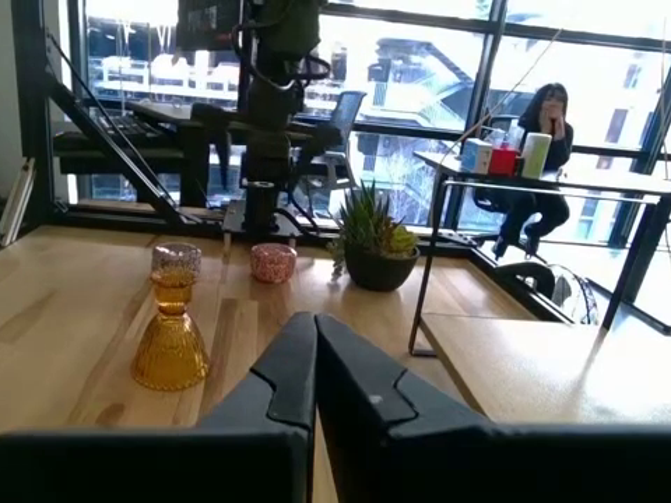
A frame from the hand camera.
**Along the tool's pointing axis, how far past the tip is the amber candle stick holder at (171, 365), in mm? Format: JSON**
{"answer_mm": 230}

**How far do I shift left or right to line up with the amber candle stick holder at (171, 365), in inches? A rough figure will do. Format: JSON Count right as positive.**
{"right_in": -4}

